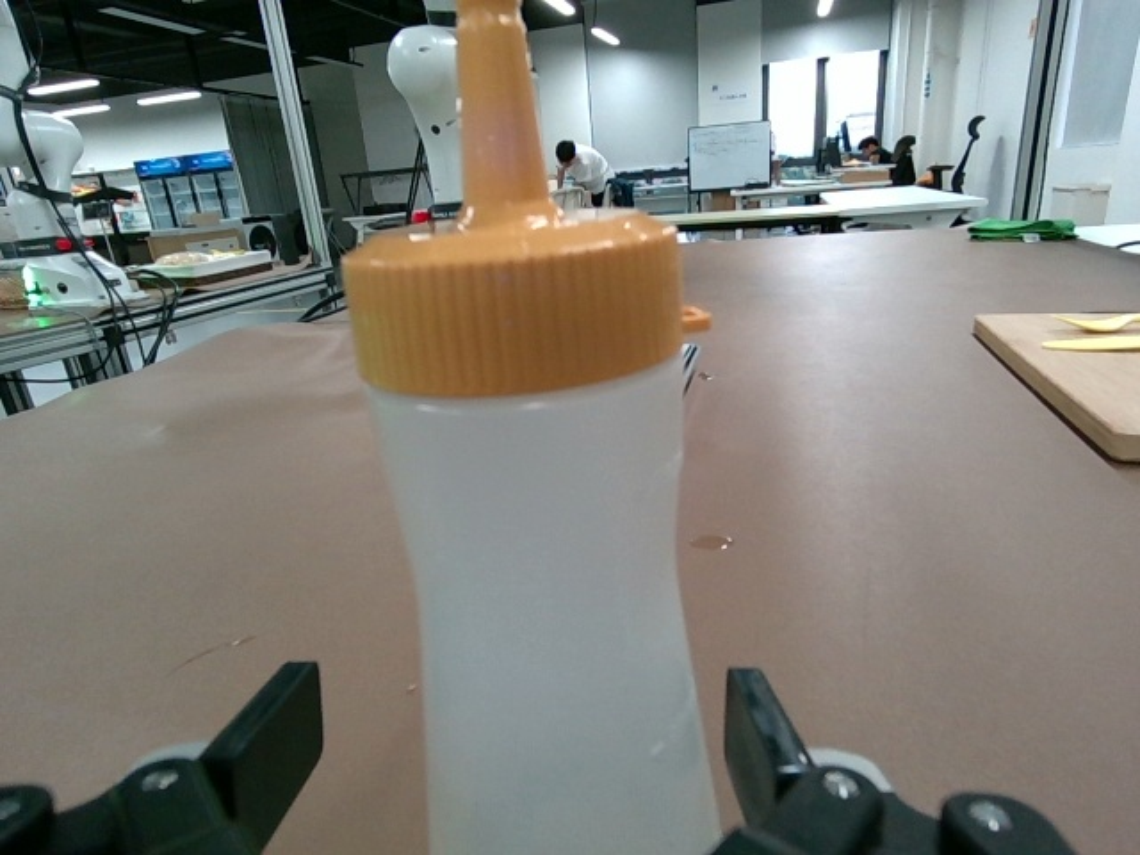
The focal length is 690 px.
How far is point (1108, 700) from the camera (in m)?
0.216
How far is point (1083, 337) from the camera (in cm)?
55.6
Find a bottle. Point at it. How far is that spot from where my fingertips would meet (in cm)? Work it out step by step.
Where the fingertips would meet: pixel (528, 681), depth: about 16.4 cm
Bottle: pixel (517, 330), depth: about 8.6 cm
Ahead = object depth - fingertip depth = 8.6 - 16.4 = -7.8 cm
Right of the fingertips: about 0.4 cm
Down from the fingertips: about -7.2 cm
Distance = sqrt(ahead^2 + right^2 + down^2) = sqrt((-7.8)^2 + 0.4^2 + (-7.2)^2) = 10.6 cm
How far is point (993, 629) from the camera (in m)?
0.251
